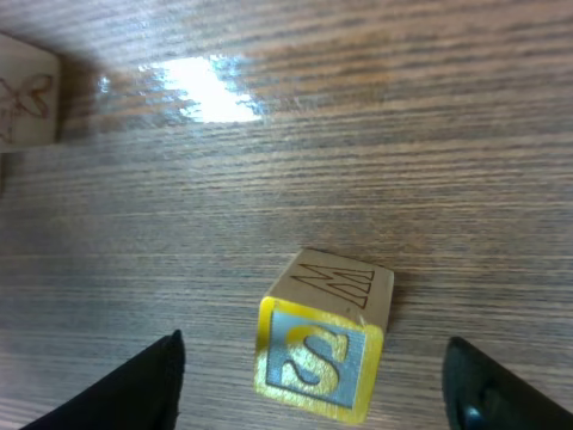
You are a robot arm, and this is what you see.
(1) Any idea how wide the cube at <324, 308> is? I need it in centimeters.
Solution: ~2.9 centimeters
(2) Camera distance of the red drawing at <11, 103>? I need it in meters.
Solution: ~0.110 meters
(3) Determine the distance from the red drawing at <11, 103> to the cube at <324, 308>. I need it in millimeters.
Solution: ~107 millimeters
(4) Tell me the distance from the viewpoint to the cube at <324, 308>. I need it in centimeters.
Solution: ~8.8 centimeters
